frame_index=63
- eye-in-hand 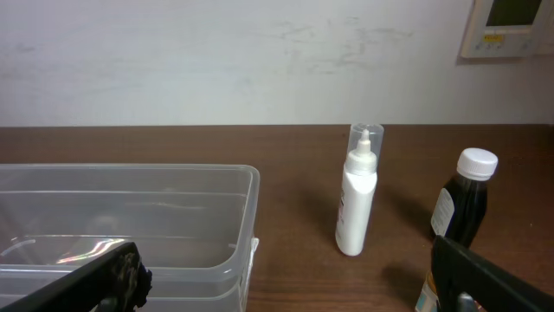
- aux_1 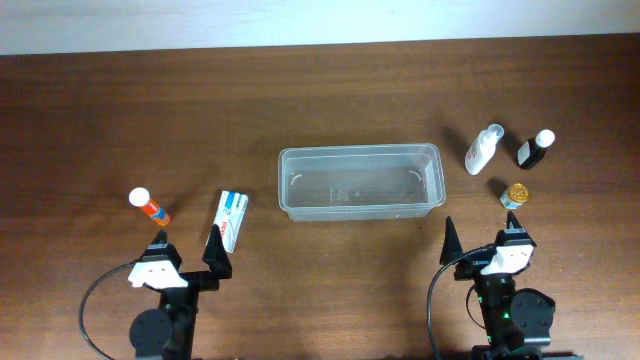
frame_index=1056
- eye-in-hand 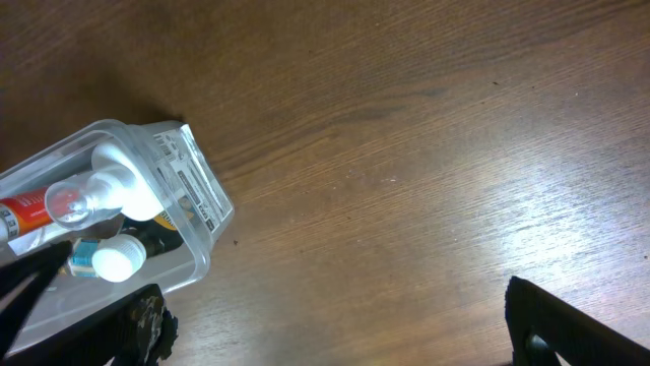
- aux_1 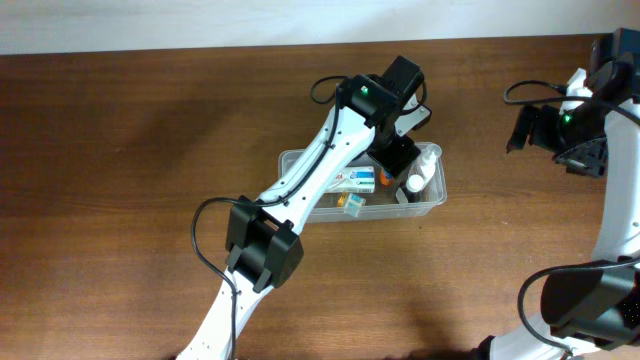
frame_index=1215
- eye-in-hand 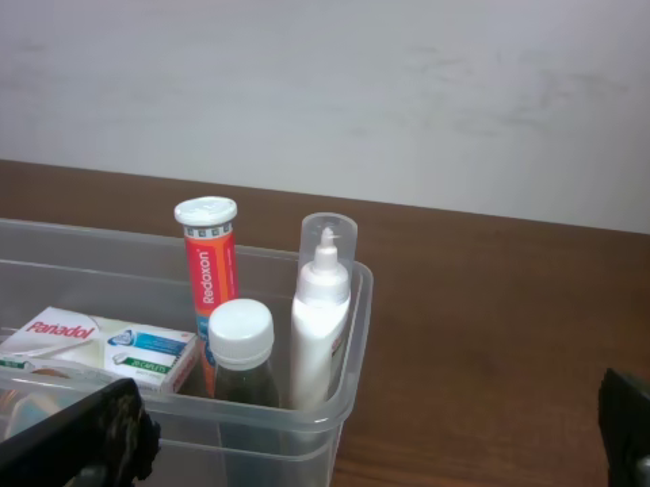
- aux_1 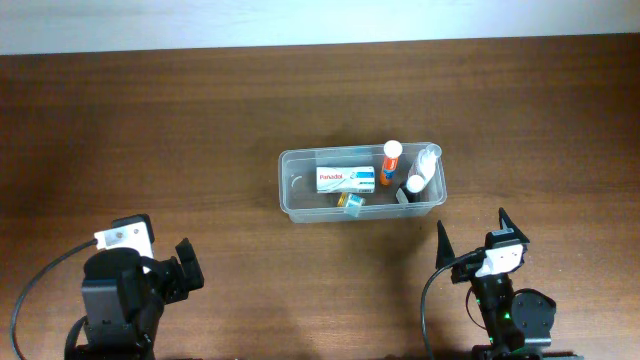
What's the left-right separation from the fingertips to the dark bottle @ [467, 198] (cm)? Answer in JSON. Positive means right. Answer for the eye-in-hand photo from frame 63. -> {"right_cm": 19.0}
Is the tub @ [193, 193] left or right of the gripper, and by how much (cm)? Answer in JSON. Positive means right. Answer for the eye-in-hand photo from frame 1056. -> {"right_cm": -10.5}
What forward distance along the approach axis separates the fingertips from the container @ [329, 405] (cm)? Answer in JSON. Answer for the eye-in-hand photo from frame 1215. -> {"result_cm": 7.0}
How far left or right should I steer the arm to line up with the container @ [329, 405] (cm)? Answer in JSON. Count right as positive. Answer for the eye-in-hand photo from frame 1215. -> {"right_cm": -1.1}
